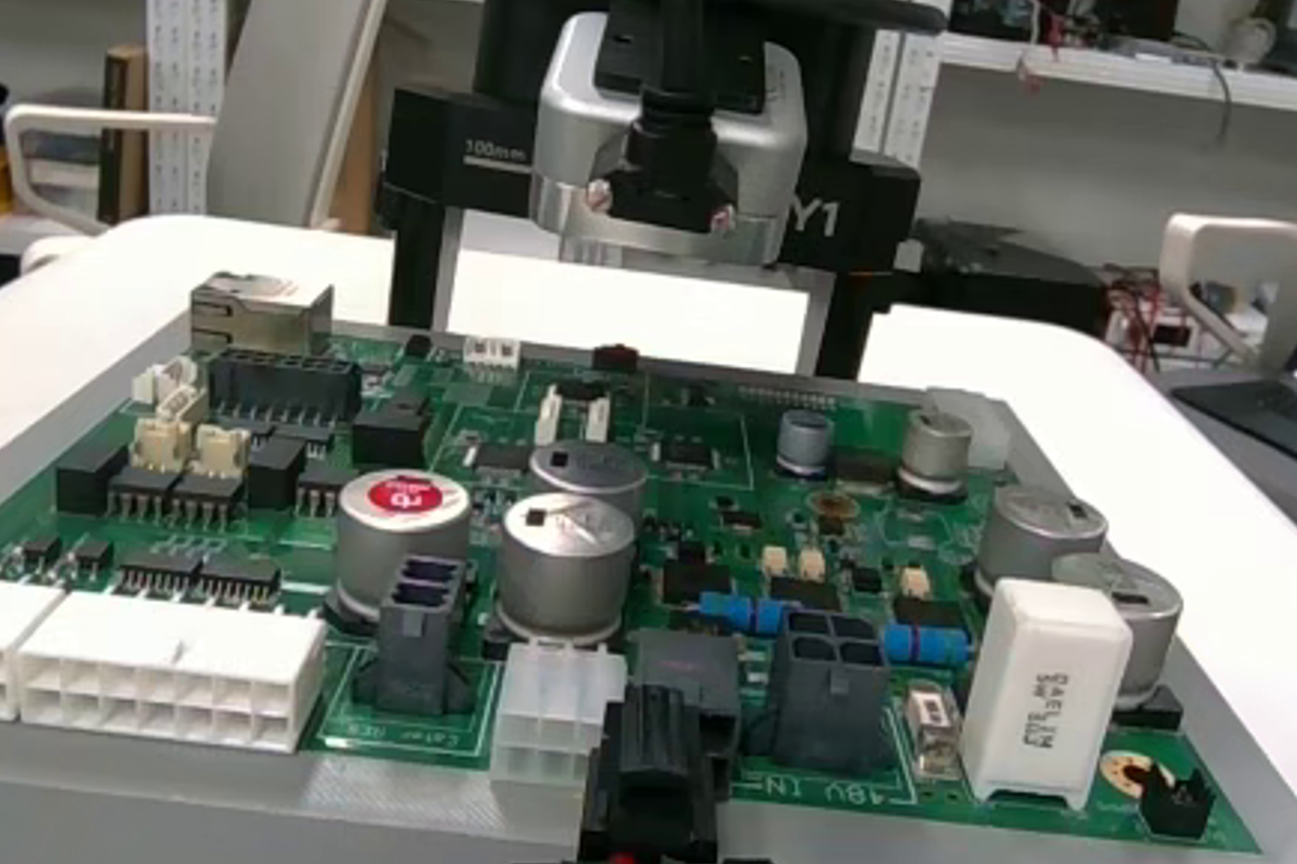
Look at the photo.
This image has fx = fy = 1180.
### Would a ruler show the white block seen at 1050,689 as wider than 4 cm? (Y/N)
N.

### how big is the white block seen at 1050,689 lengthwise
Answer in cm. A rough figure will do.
About 3 cm.

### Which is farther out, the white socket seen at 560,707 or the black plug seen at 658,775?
The white socket.

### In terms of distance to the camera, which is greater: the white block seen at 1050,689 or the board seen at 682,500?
The board.

